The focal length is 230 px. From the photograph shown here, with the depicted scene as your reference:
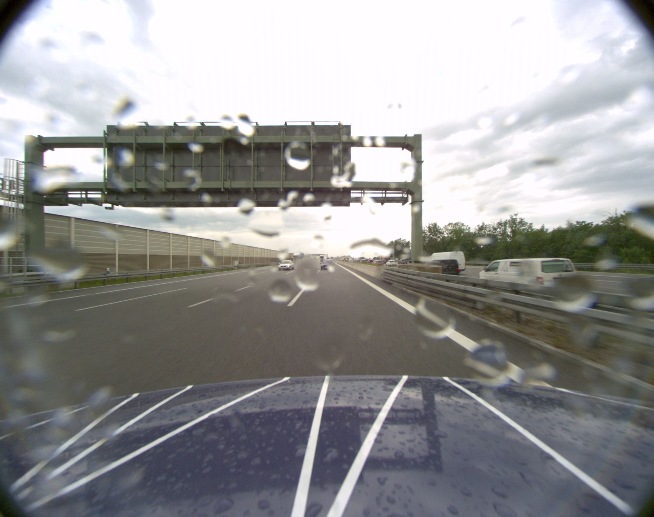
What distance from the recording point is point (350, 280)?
1681 centimetres

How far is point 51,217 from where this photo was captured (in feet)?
59.3

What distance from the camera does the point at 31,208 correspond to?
1520cm

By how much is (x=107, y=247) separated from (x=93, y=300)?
54.3 ft

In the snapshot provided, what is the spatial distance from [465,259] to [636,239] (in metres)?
62.1

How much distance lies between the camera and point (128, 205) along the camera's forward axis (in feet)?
55.0

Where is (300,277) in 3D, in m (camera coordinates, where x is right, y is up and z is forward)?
(-2.53, -1.44, 20.66)

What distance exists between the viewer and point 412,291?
9.50 meters

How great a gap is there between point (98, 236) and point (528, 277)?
33.4 metres

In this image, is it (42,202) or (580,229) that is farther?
(580,229)

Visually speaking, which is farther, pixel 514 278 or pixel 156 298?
pixel 514 278

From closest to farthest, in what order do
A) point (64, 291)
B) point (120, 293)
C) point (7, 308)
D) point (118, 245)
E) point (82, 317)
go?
point (82, 317)
point (7, 308)
point (120, 293)
point (64, 291)
point (118, 245)

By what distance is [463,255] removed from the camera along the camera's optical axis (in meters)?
25.8

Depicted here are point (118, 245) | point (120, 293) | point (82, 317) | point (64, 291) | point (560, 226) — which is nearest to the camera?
point (82, 317)

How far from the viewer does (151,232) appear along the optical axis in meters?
28.3

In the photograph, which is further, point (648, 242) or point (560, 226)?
point (560, 226)

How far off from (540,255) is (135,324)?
8771 centimetres

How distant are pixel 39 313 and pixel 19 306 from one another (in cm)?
354

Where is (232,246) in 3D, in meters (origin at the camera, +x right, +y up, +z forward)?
(-21.43, 3.24, 51.50)

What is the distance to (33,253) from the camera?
50.0 feet

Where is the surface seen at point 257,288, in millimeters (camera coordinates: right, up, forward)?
(-4095, -1600, 13259)

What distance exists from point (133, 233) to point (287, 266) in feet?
59.1

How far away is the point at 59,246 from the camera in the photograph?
1857 centimetres
